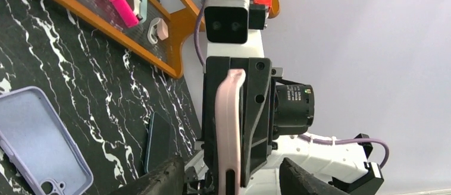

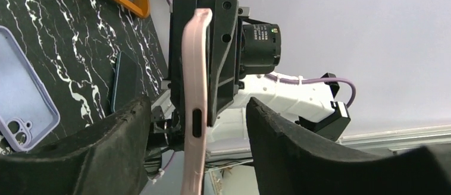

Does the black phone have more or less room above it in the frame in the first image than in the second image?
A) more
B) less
A) more

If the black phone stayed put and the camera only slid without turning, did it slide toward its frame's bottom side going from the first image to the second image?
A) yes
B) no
A) yes

